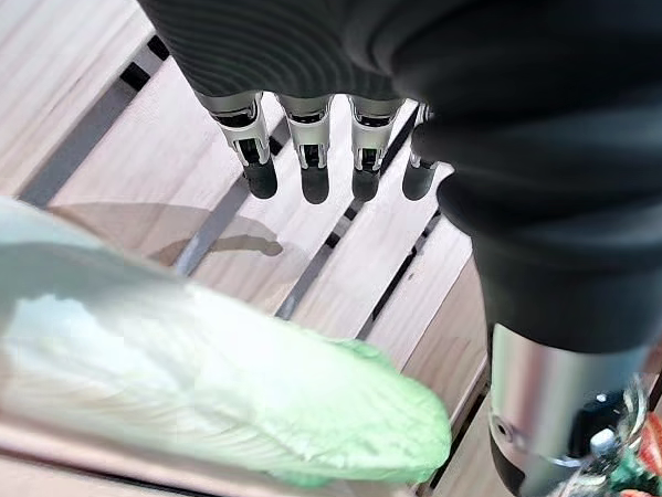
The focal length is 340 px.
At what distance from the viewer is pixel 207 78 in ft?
0.311

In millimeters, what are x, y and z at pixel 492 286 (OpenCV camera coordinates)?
(27, 6, 57)

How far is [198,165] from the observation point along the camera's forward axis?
203 mm

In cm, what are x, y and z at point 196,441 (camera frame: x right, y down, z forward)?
(-5.3, 7.6, 13.4)

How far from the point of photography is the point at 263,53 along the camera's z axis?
80mm

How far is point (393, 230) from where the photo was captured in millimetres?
269

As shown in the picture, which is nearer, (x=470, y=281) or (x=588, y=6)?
(x=588, y=6)

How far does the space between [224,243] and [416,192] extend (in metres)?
0.122

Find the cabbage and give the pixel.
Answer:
(202,381)

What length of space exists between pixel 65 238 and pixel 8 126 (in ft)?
0.276

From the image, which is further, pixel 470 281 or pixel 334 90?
pixel 470 281

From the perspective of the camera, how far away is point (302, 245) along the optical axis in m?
0.242

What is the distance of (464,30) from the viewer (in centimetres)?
4.5

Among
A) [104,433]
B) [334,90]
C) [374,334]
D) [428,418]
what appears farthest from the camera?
[374,334]

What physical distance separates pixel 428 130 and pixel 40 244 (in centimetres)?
12.5

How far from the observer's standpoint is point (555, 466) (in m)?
0.062

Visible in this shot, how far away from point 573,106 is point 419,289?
26.4cm

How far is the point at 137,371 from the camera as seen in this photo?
0.118 m
